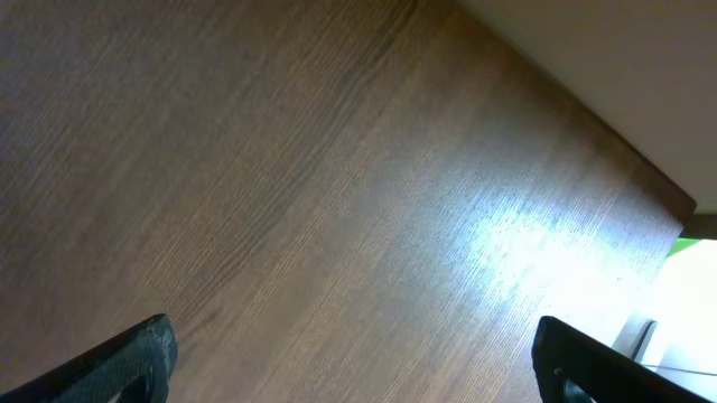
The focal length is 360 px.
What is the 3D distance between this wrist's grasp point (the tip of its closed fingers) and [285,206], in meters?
0.252

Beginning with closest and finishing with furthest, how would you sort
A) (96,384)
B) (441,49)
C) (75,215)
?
(96,384)
(75,215)
(441,49)

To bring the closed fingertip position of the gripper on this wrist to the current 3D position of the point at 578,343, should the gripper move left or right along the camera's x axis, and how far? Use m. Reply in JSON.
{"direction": "right", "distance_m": 0.048}

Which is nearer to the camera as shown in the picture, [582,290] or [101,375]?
[101,375]

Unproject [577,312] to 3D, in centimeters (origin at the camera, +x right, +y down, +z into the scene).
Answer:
(24.1, 12.2, 39.1)

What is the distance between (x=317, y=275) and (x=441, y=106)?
0.204 meters

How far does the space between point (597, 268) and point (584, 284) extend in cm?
2.4

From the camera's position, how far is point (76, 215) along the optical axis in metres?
0.309

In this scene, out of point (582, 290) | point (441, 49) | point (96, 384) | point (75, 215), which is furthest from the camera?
point (582, 290)

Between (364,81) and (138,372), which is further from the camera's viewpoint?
(364,81)

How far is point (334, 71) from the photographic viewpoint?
0.339m

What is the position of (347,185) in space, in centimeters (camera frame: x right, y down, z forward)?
(-0.7, -1.4, 34.5)

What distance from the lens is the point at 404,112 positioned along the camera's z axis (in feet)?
1.153

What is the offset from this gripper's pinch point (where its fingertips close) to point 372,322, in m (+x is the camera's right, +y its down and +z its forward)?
(0.017, 0.085, 0.259)

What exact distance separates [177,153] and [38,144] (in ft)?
0.362

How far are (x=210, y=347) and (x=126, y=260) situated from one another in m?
0.108

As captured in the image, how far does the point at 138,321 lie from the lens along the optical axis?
32.0cm

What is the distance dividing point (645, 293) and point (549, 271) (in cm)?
12.6

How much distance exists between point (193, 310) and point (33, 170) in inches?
6.99

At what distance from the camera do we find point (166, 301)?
0.323m

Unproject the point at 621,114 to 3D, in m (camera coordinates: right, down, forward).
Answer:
(0.269, -0.086, 0.364)

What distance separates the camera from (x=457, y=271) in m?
0.366

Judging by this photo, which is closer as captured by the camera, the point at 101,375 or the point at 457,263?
the point at 101,375

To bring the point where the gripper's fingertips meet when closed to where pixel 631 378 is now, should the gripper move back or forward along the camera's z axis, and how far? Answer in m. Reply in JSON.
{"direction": "back", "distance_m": 0.031}

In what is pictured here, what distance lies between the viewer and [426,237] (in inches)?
14.16

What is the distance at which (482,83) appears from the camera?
36.3 cm

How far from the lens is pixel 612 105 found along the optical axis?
0.360 metres
